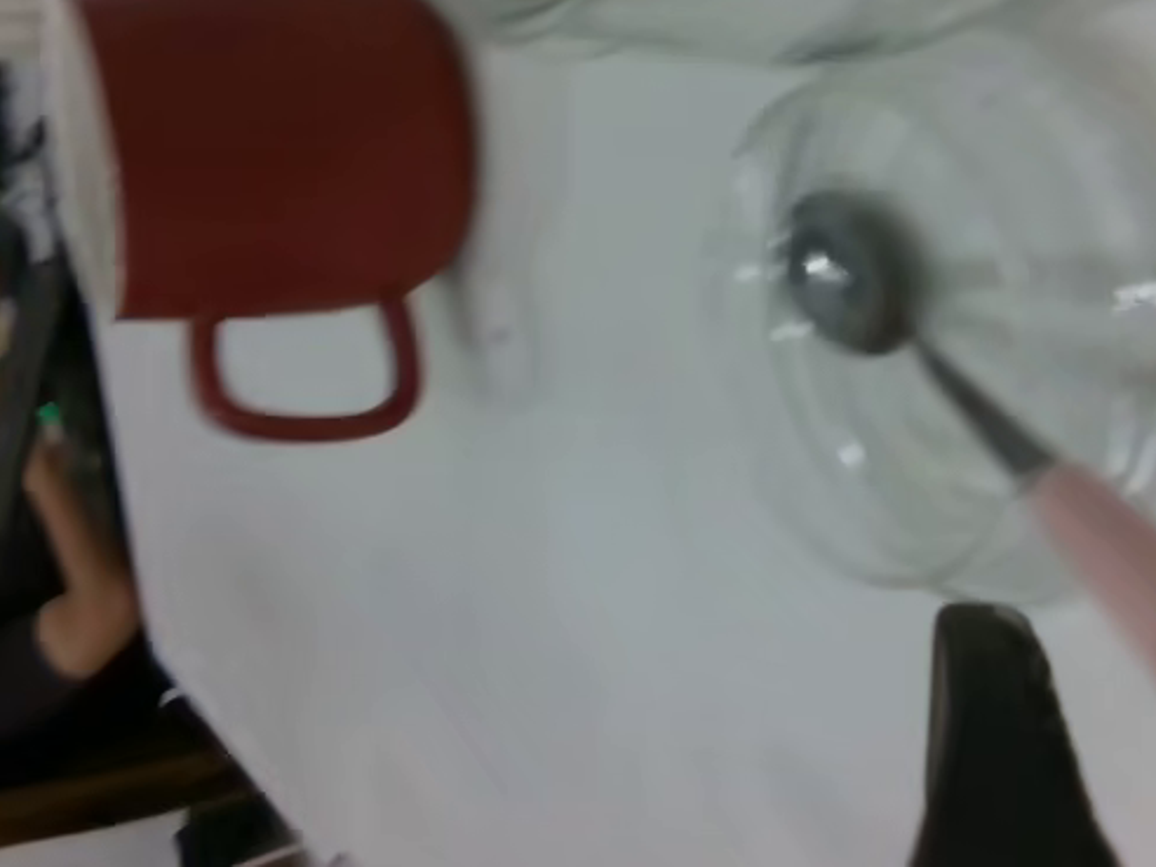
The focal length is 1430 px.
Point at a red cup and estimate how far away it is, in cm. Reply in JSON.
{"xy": [271, 128], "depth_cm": 33.2}
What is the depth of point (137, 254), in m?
0.33
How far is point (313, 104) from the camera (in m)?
0.34
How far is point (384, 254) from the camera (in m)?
0.36
